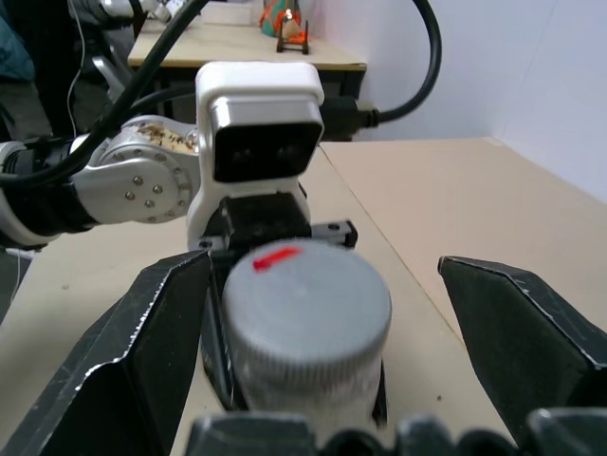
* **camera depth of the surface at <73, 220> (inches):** 9.0
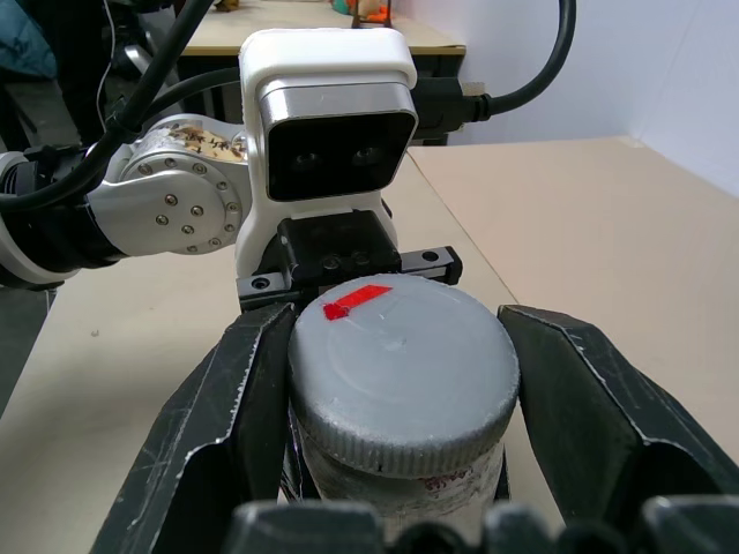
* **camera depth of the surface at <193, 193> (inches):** 8.1
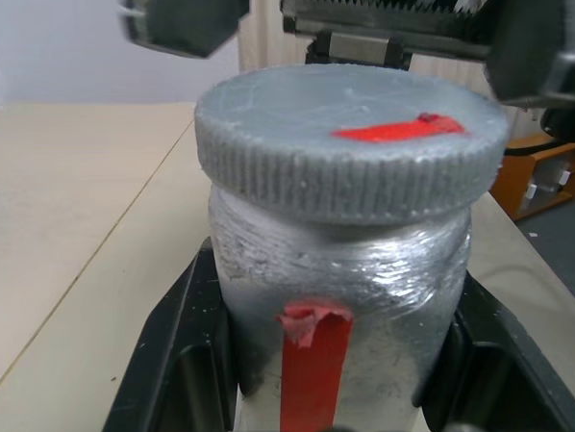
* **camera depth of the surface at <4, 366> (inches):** 9.4
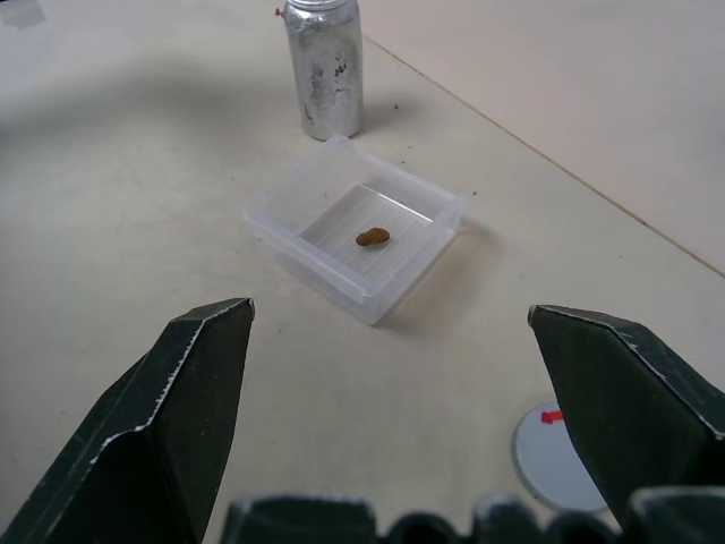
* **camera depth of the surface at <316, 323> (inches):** 10.6
